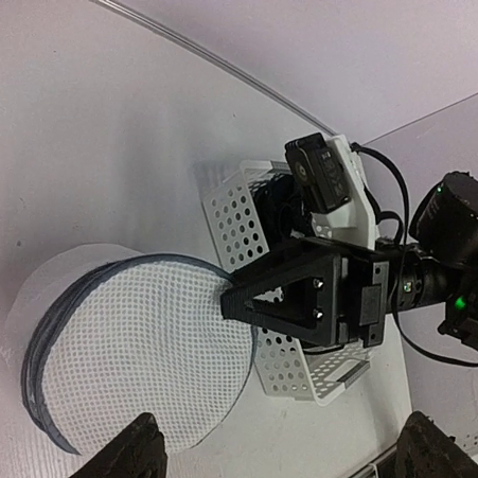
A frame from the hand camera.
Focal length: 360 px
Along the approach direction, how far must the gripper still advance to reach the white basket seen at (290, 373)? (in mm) 235
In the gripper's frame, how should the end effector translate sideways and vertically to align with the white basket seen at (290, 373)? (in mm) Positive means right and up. (7, -210)
